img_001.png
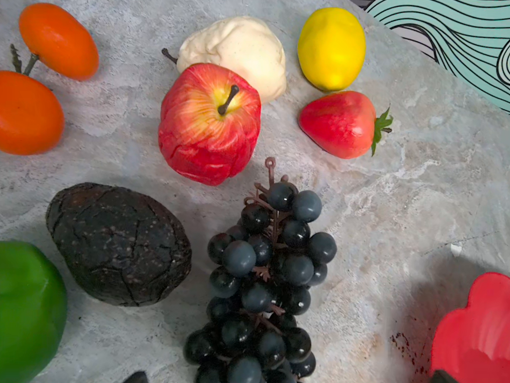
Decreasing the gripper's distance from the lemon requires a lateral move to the right.
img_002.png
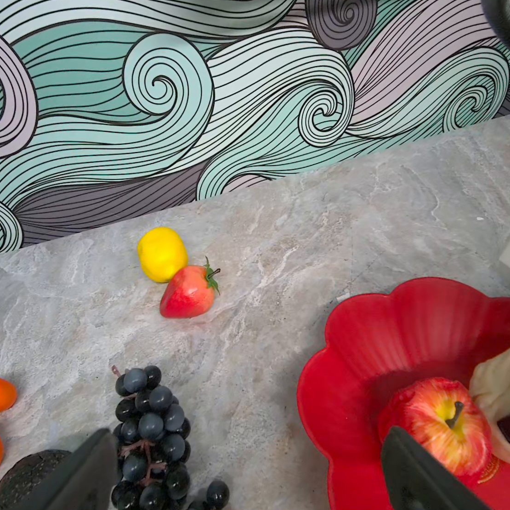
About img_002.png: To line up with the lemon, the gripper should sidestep left.
